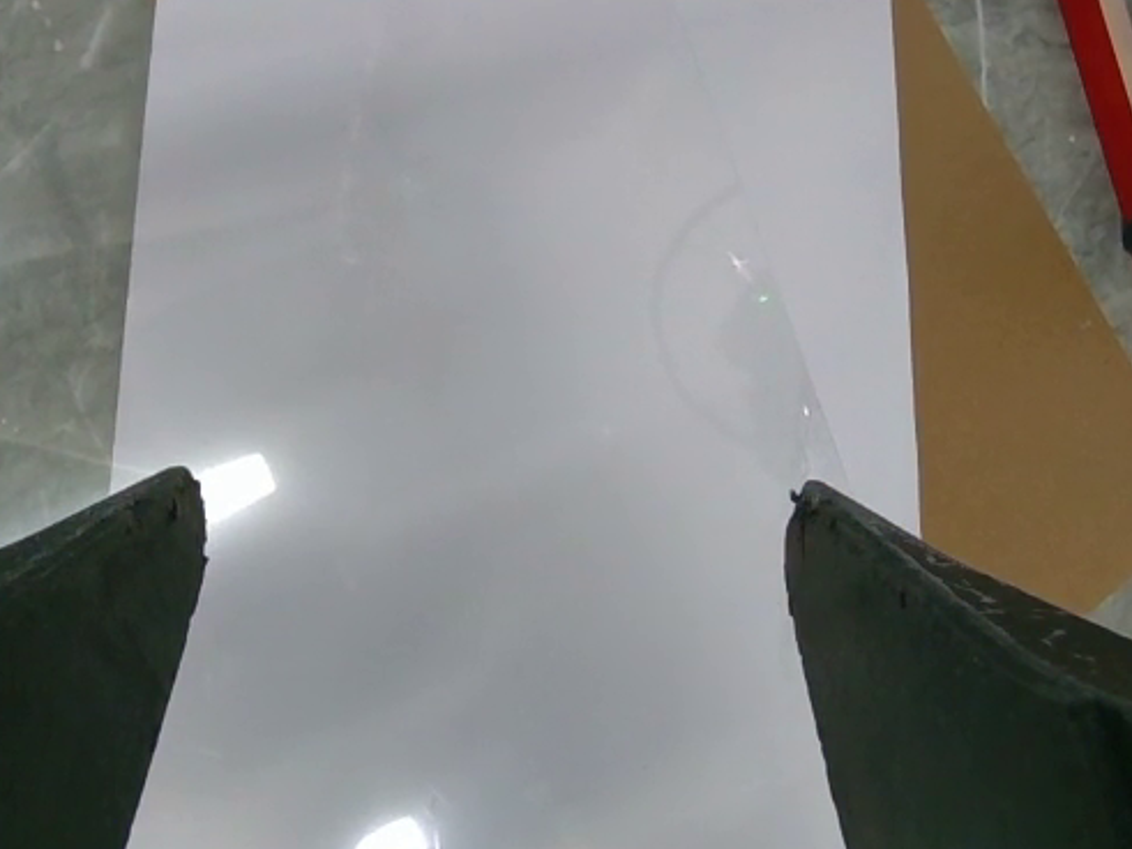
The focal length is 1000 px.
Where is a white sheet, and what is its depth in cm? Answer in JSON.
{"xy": [519, 326], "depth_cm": 36.1}
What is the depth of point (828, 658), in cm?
12.7
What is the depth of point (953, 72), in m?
0.44
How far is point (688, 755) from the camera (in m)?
0.35
